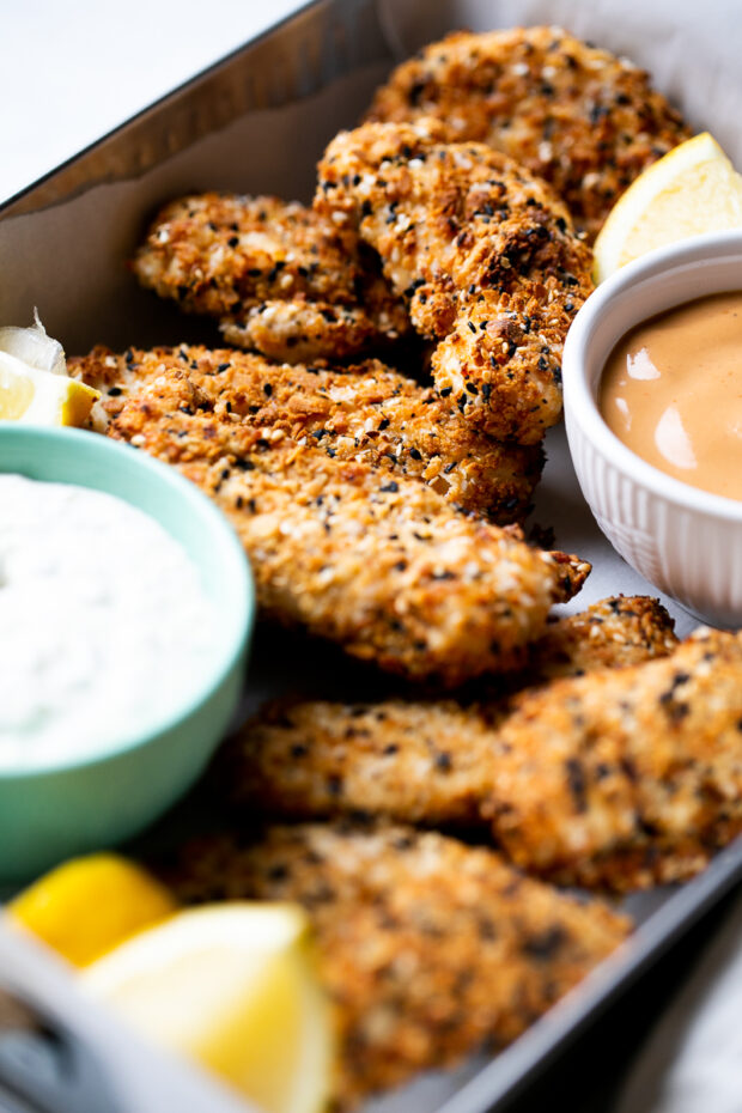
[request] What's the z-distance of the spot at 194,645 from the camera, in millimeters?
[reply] about 436 mm
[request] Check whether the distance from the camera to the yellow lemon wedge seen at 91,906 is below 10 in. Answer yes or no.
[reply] no
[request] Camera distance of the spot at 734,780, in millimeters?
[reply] about 438 mm
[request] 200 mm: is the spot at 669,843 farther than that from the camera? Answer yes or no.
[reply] yes
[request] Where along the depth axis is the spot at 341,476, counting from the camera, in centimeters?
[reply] about 50.4 cm
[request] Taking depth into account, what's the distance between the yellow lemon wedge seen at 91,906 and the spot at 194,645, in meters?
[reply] about 0.068 m
